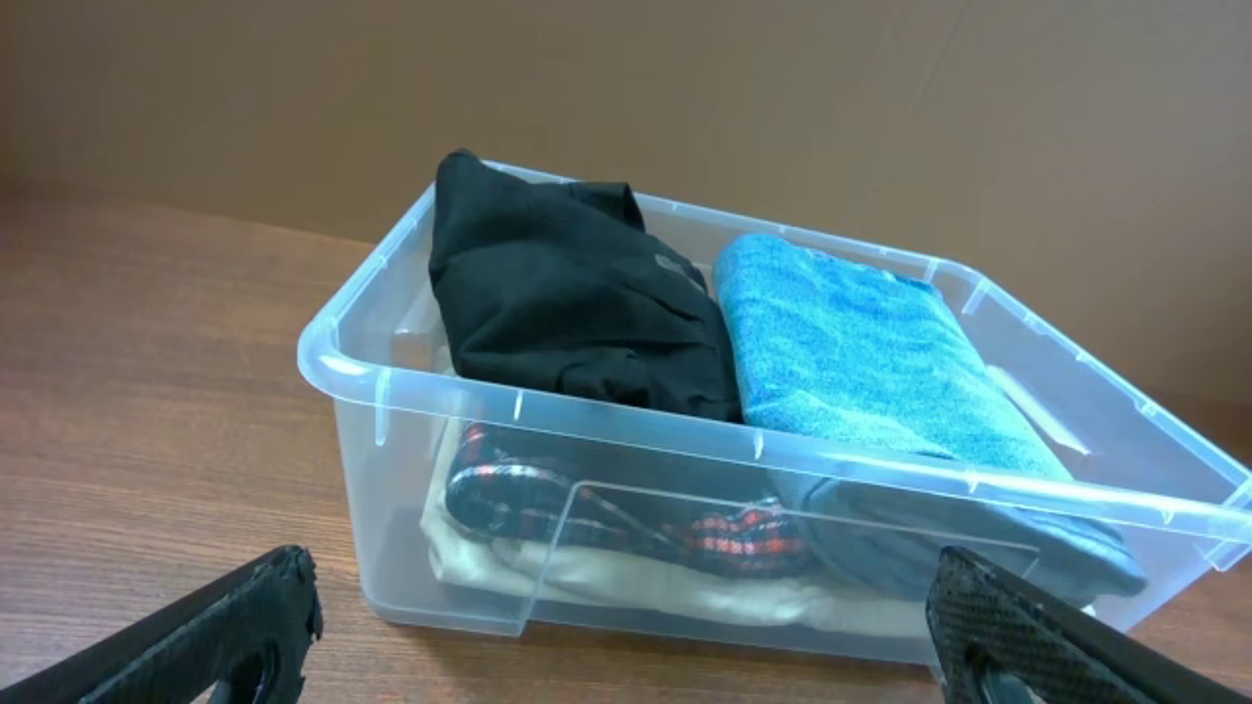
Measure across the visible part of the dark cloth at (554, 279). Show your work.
Actual size ~ 14.7 cm
Edge pixels: (431, 259), (716, 306)
Size in the image = sqrt((716 - 431)**2 + (306 - 259)**2) = 289 px
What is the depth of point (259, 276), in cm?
50.1
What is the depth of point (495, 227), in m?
0.32
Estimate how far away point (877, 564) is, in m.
0.25
